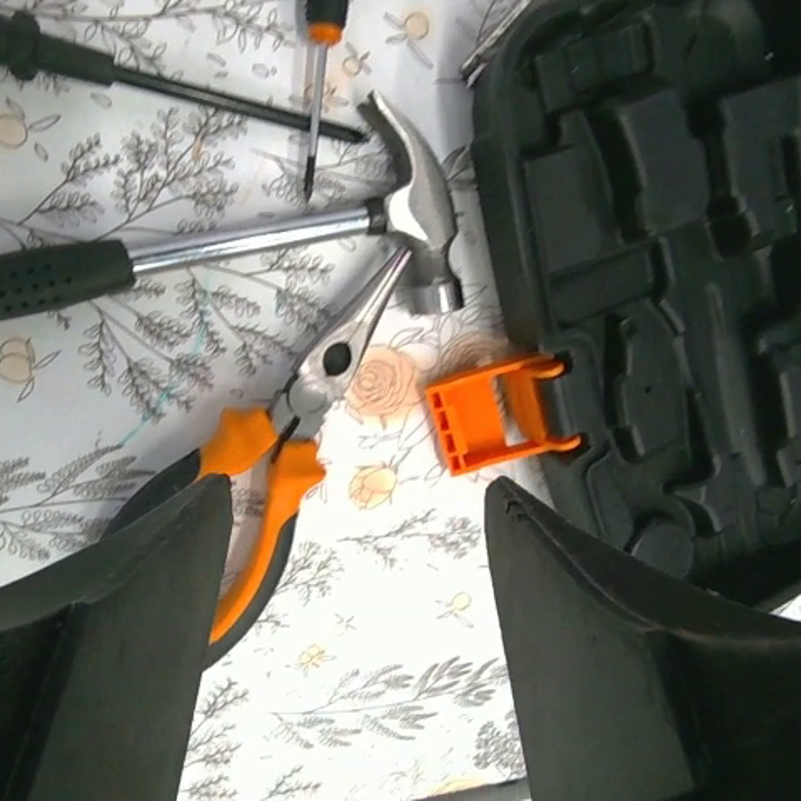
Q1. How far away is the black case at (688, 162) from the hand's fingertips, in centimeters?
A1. 17.9 centimeters

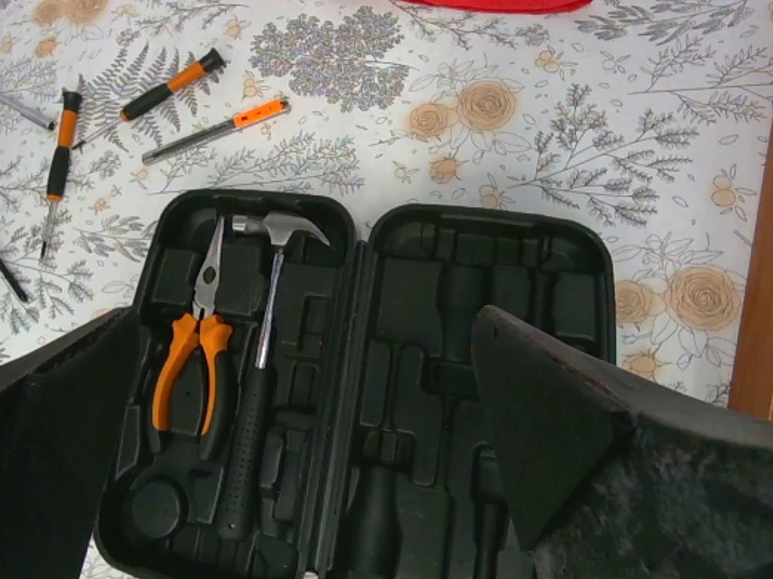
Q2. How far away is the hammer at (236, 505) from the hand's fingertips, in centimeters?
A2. 25.3 centimeters

